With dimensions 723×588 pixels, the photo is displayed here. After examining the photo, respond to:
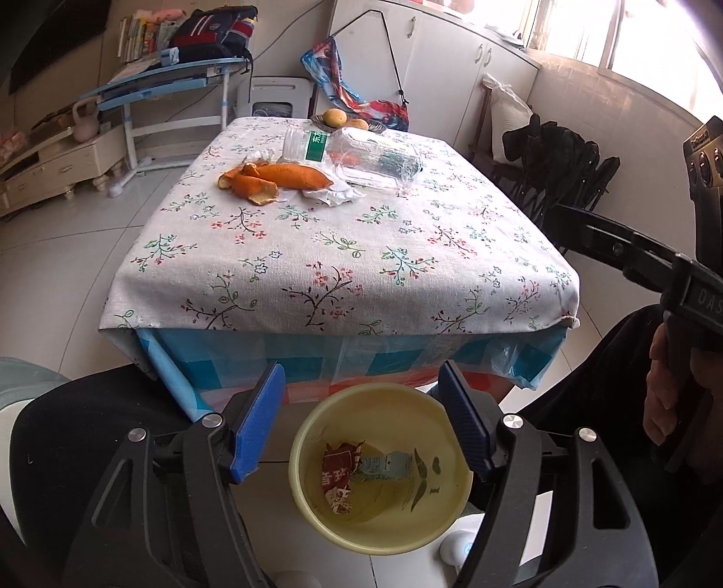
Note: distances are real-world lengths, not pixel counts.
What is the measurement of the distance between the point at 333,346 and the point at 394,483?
36.6 cm

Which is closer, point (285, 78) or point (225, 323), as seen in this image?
point (225, 323)

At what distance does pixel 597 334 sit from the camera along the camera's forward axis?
901mm

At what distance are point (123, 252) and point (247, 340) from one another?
3.024 feet

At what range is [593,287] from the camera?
0.91 metres

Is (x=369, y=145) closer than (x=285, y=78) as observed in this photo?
Yes

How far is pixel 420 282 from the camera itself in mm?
218

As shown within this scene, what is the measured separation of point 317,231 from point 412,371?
8.49 inches

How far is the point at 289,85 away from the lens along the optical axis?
1.01 metres

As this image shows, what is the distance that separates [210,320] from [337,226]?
13.7 centimetres

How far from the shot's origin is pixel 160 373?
19.4 cm

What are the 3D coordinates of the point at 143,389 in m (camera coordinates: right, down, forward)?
(-0.199, 0.087, 0.187)

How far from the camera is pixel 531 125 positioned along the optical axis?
89.5 centimetres

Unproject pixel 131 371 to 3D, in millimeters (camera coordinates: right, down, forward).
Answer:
(-217, 73, 191)

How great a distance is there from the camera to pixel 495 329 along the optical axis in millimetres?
266

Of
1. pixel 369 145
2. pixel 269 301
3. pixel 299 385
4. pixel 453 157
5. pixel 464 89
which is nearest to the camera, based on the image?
pixel 269 301

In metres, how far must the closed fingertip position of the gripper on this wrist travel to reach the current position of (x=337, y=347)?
0.12

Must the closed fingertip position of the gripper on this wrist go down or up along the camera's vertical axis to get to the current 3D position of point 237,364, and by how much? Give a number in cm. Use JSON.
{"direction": "down", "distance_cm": 3.5}

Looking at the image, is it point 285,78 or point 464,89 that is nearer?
point 285,78

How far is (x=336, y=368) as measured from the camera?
0.29m

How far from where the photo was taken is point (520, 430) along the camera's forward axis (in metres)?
0.07

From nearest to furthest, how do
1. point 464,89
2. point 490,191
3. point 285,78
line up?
point 490,191 → point 285,78 → point 464,89

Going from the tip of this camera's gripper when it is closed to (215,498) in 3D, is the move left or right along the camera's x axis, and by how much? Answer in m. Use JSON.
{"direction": "left", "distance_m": 0.033}

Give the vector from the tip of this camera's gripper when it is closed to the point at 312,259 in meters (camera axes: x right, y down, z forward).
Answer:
(-0.036, -0.061, 0.076)

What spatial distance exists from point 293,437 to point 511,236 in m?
0.52

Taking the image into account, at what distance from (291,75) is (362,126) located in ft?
3.80

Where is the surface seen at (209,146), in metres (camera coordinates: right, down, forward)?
(-0.236, -0.231, 0.346)
